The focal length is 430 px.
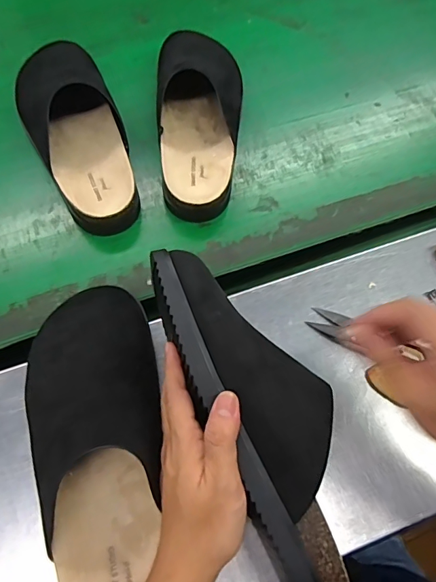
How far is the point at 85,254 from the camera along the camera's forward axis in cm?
47.3

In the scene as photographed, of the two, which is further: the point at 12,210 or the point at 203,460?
the point at 12,210

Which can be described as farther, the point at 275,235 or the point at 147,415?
the point at 275,235

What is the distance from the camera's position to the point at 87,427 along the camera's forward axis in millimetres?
307

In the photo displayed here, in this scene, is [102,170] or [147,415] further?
[102,170]

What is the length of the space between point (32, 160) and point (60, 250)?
131 mm

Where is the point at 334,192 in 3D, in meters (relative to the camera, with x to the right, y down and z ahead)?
(0.140, -0.118, 0.518)

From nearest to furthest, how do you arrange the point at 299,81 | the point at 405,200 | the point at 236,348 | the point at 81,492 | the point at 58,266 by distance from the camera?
the point at 236,348, the point at 81,492, the point at 58,266, the point at 405,200, the point at 299,81

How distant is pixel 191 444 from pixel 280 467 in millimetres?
60

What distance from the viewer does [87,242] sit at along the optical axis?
1.570 ft

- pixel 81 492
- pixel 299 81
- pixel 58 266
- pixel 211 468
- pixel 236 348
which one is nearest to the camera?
pixel 211 468

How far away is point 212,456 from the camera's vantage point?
26.9 centimetres

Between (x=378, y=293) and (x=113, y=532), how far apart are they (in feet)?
1.088

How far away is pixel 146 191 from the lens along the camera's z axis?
0.507m

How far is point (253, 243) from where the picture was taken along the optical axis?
482 mm

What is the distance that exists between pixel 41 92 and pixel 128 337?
1.074 ft

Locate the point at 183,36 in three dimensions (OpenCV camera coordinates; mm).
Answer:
(-44, -329, 557)

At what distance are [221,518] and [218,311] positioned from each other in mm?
134

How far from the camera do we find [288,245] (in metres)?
0.485

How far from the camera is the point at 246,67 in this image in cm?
60.5

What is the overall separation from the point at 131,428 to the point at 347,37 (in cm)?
62.3

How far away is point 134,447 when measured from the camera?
0.959ft

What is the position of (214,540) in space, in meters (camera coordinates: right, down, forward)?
(-0.002, 0.152, 0.258)
